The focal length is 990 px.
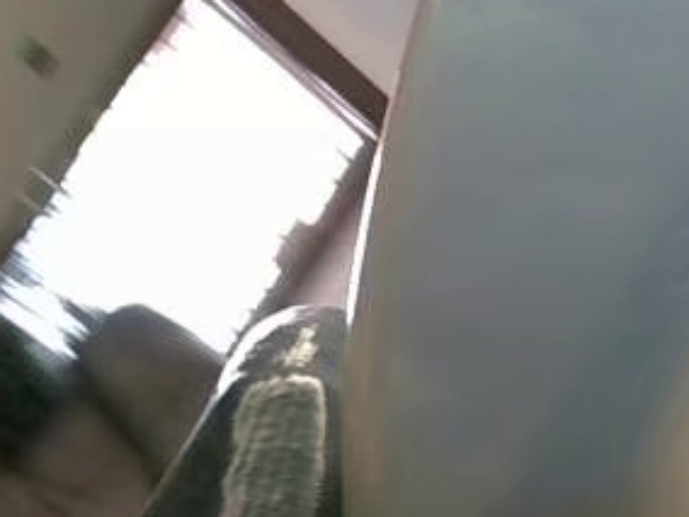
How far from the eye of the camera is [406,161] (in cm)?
6.2

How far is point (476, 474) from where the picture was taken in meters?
0.056

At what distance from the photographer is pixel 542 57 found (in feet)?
0.200

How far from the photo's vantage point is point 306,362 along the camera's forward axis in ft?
0.216

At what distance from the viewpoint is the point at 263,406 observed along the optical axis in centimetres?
6.3
